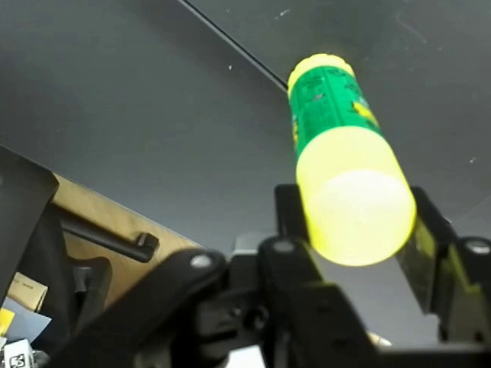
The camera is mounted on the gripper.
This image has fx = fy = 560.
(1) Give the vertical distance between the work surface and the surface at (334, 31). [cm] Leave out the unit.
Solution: 7.8
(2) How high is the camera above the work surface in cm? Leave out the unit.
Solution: 31.6
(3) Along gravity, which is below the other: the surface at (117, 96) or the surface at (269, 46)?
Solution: surface at (117, 96)
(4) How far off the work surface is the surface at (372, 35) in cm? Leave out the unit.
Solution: 7.8
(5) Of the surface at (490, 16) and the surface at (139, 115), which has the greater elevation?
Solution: surface at (490, 16)
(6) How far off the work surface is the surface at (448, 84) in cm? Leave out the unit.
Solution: 7.8
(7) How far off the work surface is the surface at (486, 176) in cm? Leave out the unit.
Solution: 7.8
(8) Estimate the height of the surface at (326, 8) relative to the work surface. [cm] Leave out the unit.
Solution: 7.8
